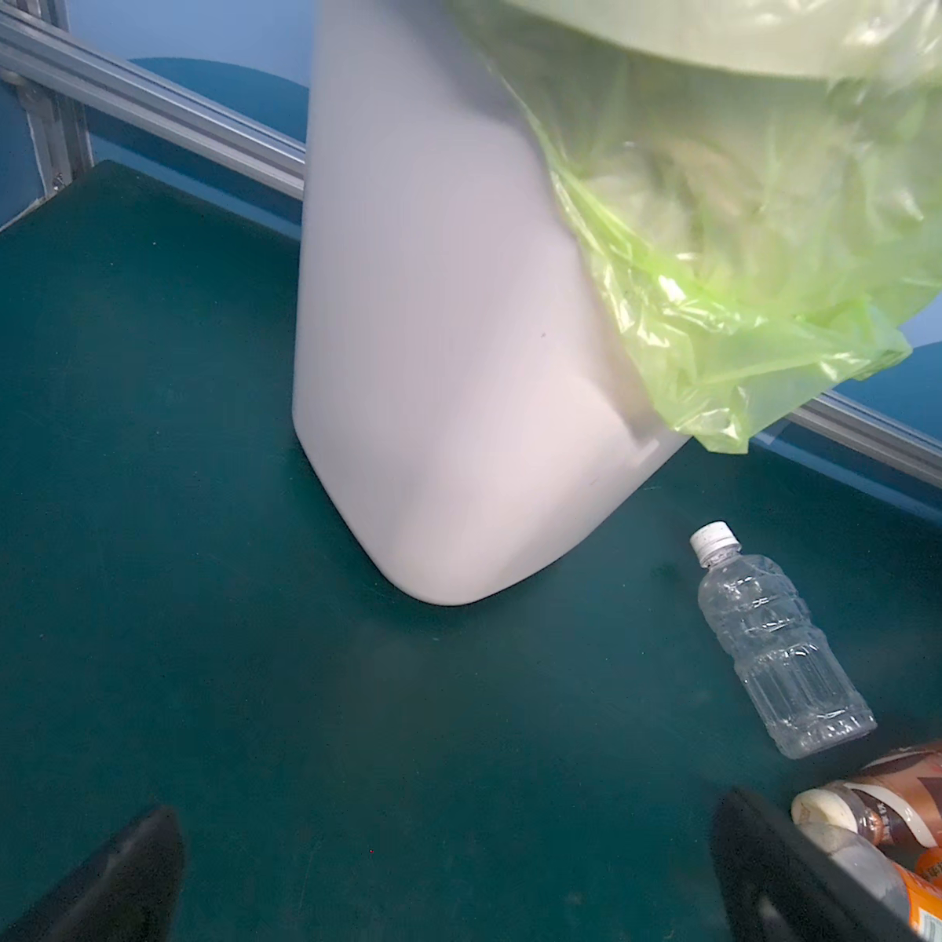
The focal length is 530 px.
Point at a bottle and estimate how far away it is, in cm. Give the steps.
Position in the image: (807, 701)
Edges: (734, 661), (809, 615)
Span in the image = √((809 − 734)² + (661 − 615)²) = 88 px
Actual span ≈ 5.7 cm
Depth = focal length × actual span ÷ span in the image = 530 × 5.7 ÷ 88 = 34.3 cm
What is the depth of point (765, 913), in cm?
7.7
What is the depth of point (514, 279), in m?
0.165
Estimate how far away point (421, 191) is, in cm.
18.0
